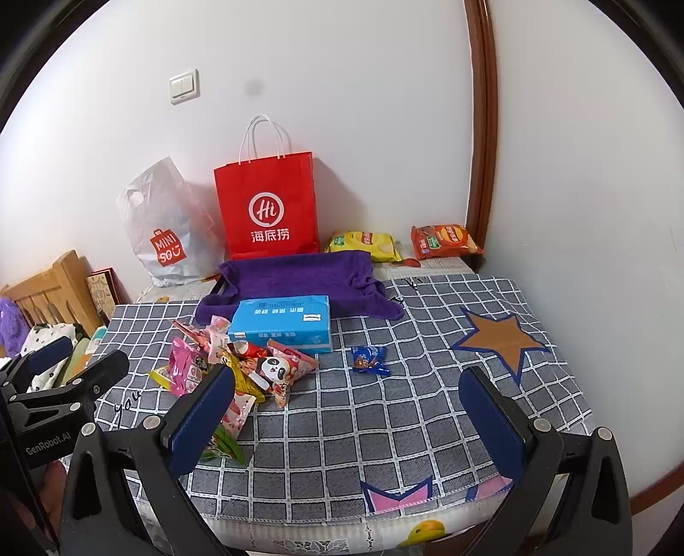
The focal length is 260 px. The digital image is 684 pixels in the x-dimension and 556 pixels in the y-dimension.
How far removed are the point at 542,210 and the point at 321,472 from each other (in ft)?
2.094

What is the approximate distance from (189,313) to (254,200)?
0.291m

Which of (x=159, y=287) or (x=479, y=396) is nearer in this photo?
(x=479, y=396)

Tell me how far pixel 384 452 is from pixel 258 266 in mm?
506

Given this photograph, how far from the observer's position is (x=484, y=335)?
41.2 centimetres

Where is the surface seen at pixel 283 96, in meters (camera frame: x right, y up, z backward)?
(-0.158, 0.476, -0.500)

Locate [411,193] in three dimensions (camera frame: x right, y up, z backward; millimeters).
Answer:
(177, 273, -690)

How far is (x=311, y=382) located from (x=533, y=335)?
40.0 cm

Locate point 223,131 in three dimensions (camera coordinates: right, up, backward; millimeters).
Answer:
(-316, 407, -525)

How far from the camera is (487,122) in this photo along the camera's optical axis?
20.94 inches

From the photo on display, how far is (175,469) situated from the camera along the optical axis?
2.01 inches

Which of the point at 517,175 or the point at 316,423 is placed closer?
the point at 316,423

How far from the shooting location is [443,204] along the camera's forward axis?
71.3 cm

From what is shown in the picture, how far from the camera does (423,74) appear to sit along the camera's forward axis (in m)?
0.489

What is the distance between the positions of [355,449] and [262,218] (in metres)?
0.518

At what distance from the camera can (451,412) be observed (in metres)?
0.291

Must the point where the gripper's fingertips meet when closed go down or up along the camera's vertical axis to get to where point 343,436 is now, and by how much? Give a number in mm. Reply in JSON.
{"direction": "down", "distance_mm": 135}

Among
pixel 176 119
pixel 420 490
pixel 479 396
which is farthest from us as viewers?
pixel 176 119

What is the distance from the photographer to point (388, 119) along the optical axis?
1.849 ft

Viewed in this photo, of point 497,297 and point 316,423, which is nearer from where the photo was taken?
point 316,423

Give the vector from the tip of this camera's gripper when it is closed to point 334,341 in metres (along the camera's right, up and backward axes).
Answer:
(-0.023, -0.045, -0.299)

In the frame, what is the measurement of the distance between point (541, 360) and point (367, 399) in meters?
0.298

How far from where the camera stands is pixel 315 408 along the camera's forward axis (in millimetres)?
308

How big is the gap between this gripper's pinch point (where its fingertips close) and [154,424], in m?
0.094

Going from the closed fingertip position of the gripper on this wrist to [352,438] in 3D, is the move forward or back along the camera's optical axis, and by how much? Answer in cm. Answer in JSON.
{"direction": "forward", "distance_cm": 14.9}

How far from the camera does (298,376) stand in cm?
34.5

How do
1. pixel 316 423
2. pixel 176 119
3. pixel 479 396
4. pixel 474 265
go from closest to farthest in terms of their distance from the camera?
pixel 479 396 < pixel 316 423 < pixel 176 119 < pixel 474 265
